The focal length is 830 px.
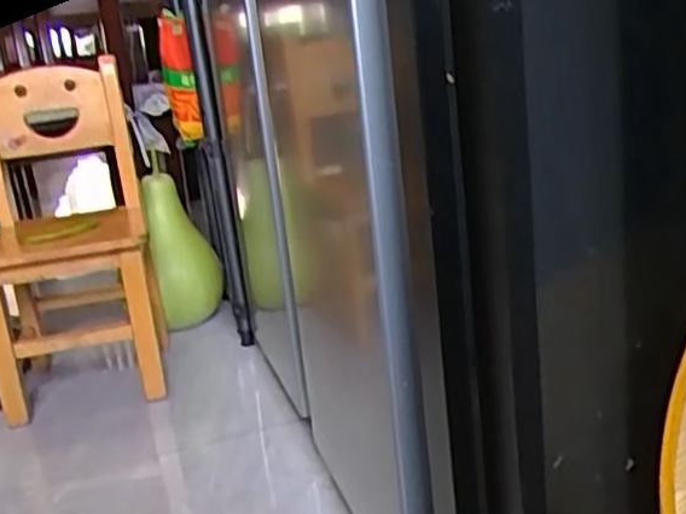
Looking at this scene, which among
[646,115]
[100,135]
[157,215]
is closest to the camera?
[646,115]

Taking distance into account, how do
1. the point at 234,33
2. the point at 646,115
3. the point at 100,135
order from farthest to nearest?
1. the point at 100,135
2. the point at 234,33
3. the point at 646,115

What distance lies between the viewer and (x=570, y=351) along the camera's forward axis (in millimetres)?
666

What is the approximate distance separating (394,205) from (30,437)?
0.977 meters

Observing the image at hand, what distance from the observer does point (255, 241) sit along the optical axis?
1593 millimetres

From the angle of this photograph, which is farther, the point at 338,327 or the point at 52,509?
the point at 338,327

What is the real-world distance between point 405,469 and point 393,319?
5.48 inches

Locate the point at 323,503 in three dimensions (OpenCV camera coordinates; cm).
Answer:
(-2.4, 30.5, 102.0)

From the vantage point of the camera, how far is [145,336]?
1327 mm

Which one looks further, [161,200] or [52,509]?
[161,200]

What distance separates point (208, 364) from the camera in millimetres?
1583

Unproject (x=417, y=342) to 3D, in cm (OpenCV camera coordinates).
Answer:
(5.8, 6.6, 63.8)

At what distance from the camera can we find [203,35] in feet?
4.541

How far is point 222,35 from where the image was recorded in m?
1.302

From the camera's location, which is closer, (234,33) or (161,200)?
(234,33)

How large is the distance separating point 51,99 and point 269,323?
0.576m

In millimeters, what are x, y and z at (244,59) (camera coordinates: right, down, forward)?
(-153, -307, 1291)

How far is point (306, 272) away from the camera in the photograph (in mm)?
1642

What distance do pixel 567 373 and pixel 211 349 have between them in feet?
3.450

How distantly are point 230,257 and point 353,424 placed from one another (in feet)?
1.376

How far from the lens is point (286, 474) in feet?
3.655

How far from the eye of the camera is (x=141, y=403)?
1.381m

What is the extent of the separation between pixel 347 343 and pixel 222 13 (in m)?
0.662
